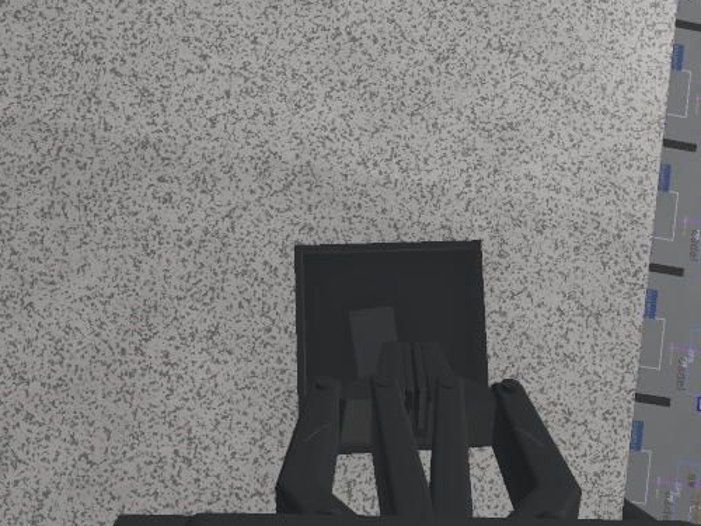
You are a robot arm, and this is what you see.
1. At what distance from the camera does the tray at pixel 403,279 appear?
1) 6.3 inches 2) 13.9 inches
2
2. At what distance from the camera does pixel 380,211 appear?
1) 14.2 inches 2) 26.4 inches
1
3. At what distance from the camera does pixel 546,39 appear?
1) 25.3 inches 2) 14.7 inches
2
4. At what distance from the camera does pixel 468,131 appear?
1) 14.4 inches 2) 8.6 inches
1
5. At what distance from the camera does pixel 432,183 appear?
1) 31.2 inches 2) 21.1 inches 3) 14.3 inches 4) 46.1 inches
3
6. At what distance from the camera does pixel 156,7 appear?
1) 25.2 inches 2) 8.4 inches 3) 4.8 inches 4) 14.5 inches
4
